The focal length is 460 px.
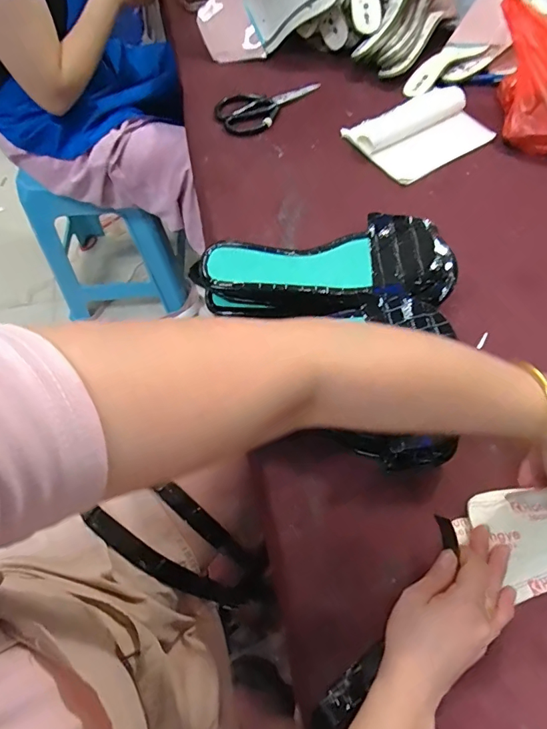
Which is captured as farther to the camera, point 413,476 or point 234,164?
point 234,164

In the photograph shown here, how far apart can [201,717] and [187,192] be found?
35.84 inches

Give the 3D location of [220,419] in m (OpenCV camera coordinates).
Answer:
(-0.023, 0.024, 0.202)

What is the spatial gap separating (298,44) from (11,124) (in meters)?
0.572

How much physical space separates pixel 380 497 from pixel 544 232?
446 mm

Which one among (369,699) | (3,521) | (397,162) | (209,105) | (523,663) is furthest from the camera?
(209,105)

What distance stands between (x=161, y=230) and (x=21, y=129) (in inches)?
14.51

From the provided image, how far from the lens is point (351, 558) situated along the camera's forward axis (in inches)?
17.61

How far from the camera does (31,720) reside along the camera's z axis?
0.167 metres

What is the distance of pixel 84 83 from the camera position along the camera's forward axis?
85.6cm

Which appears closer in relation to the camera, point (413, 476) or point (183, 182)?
point (413, 476)

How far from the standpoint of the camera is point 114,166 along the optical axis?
0.919 m

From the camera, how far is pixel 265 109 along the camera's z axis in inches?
30.51

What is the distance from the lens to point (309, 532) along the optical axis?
0.458m

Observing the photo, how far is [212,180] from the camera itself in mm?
760

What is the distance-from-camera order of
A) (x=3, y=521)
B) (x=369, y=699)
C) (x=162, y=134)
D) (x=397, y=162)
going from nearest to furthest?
(x=3, y=521)
(x=369, y=699)
(x=397, y=162)
(x=162, y=134)

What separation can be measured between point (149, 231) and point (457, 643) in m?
1.081

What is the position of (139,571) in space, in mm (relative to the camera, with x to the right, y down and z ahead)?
(-146, 227, 500)

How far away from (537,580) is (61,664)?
404 millimetres

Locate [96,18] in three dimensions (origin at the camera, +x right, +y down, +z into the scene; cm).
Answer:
(-29.9, -58.6, 77.2)

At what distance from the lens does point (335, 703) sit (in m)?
0.381

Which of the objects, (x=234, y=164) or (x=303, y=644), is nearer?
(x=303, y=644)

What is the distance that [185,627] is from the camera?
1.807 ft
